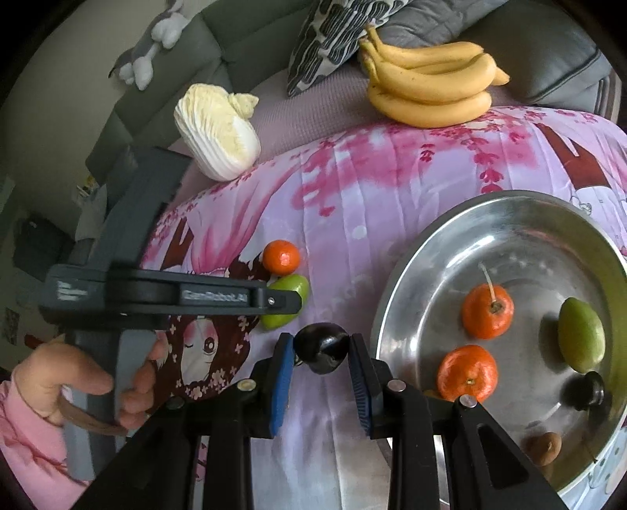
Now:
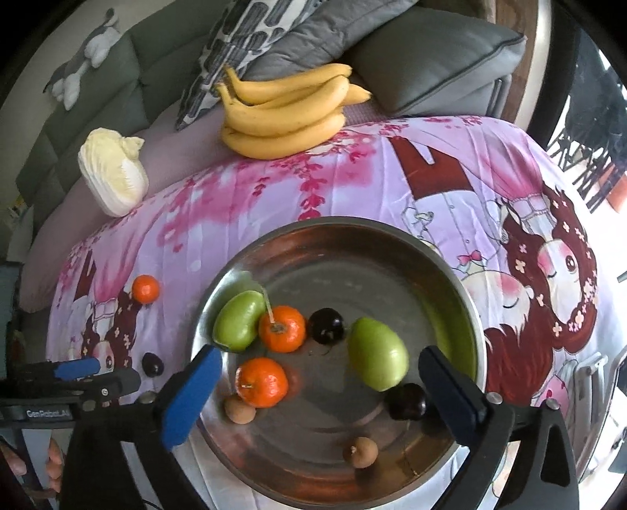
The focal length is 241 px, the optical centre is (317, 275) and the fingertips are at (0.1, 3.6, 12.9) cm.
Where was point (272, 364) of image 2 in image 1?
[486, 351]
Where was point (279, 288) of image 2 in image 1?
[476, 265]
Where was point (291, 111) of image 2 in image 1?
[450, 79]
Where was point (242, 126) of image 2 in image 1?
[399, 85]
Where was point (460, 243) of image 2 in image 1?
[613, 237]
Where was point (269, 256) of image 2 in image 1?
[468, 227]
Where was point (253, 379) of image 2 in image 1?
[474, 370]
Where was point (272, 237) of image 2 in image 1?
[477, 204]
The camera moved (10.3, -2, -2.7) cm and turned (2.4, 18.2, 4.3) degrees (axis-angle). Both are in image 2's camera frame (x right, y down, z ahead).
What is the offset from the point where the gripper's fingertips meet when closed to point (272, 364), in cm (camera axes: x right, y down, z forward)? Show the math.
Same point in image 1: (486, 351)
Lens distortion: too large to triangulate
Depth ≈ 17.1 cm
Right of the camera ≈ -3.5 cm
Down from the camera ≈ 6.7 cm
From the fingertips = (right, down, depth) - fingertips = (-3.5, 6.7, 17.1) - (0.1, 3.6, 12.9) = (-3.6, 3.1, 4.2) cm
Is that point where the fingertips would close? no
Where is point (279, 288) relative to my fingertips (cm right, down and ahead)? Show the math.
Same point in image 1: (476, 265)
Lens distortion: too large to triangulate
Depth ≈ 21.7 cm
Right of the camera = (x - centre x) * depth / focal length = (279 - 317) * 21.7 / 241 = -3.4 cm
Down from the camera = (y - centre y) * depth / focal length = (288 - 275) * 21.7 / 241 = 1.2 cm
From the fingertips = (right, down, depth) - fingertips = (-3.4, 1.2, 21.7) - (0.1, 3.6, 12.9) = (-3.5, -2.4, 8.8) cm
Is that point where the fingertips would close? no
